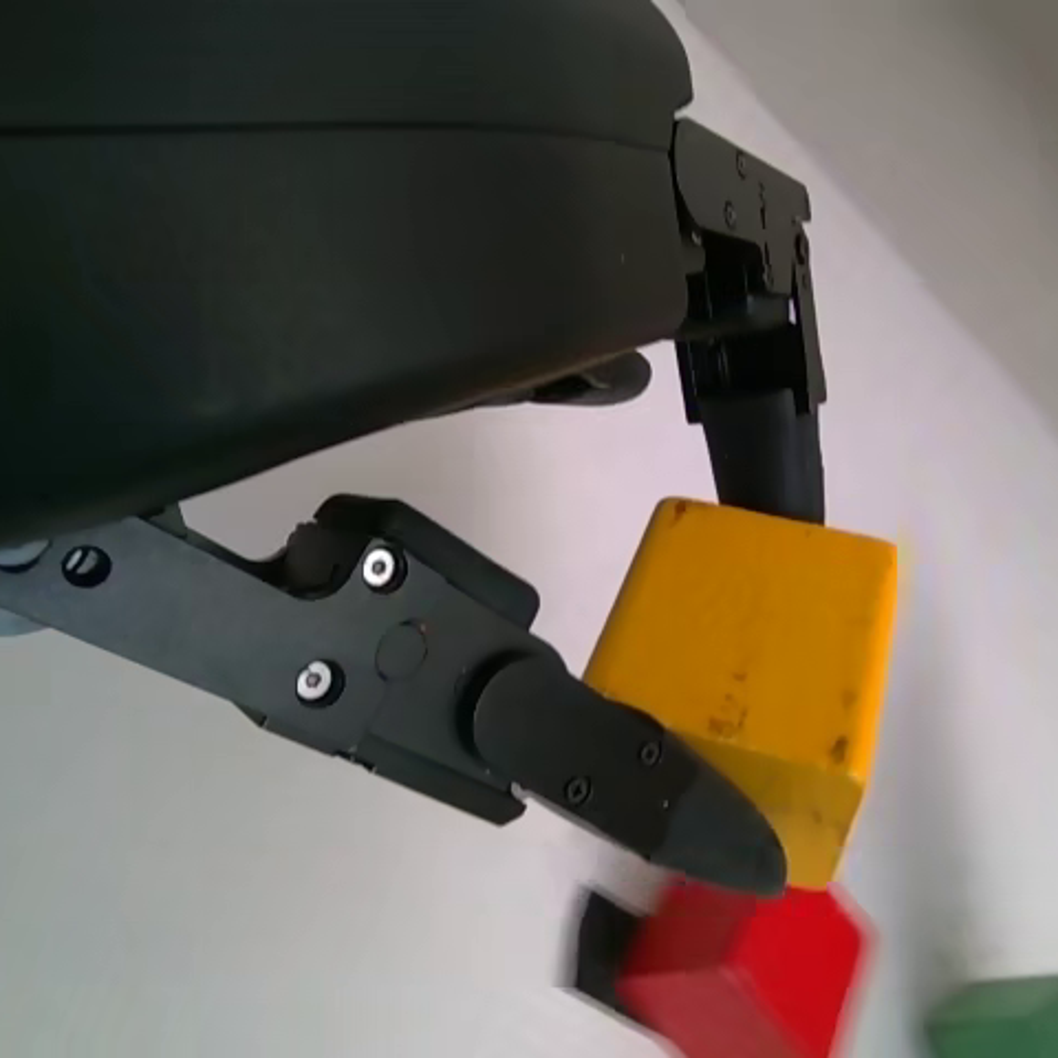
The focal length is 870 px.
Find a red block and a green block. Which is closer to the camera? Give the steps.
Red block: pixel (735, 975), depth ≈ 20.9 cm
Green block: pixel (1028, 1015), depth ≈ 28.3 cm
Compare the depths: 20.9 < 28.3
Closer: red block
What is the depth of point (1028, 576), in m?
0.54
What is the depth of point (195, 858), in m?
0.19
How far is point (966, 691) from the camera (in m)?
0.44
